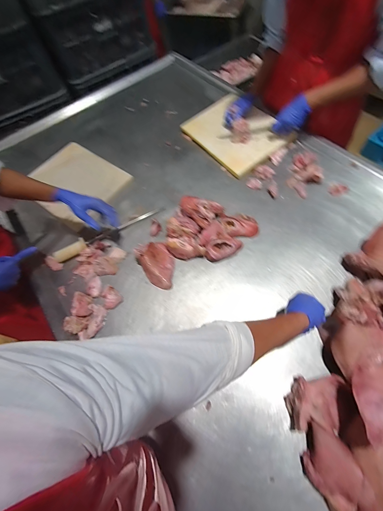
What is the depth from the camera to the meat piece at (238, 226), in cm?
77.4
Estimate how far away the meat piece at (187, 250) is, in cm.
73.9
